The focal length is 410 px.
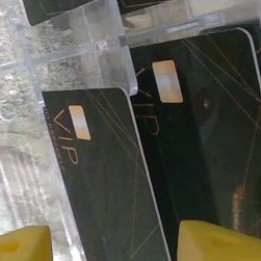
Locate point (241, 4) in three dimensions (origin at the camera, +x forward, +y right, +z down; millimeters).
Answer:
(79, 22, -25)

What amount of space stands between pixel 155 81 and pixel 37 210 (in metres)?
0.098

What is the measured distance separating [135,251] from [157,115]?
41 millimetres

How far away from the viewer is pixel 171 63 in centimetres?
9.9

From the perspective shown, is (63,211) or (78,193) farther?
(63,211)

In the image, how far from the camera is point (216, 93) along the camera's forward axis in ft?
0.299

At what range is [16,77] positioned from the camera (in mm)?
165

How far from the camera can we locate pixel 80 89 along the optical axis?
4.57 inches

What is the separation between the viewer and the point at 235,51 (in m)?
0.083

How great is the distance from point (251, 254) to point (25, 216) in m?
0.122

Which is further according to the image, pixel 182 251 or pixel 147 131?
pixel 147 131

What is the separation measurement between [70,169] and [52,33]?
0.060m

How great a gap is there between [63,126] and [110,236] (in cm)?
3.7

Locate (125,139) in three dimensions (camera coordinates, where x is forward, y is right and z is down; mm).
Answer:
(107, -1, 2)

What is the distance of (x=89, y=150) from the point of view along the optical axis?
0.404ft

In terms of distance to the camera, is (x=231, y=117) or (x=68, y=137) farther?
(x=68, y=137)

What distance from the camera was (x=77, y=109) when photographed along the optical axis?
12.1 cm

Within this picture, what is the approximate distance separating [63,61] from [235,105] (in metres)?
0.096

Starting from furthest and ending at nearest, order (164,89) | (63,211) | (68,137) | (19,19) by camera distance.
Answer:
(63,211), (19,19), (68,137), (164,89)

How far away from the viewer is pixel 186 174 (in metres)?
0.110

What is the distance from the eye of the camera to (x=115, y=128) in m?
0.109

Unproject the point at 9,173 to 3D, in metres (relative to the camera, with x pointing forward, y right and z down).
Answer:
(0.173, -0.052, 0.018)

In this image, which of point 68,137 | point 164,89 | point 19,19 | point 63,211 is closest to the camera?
point 164,89
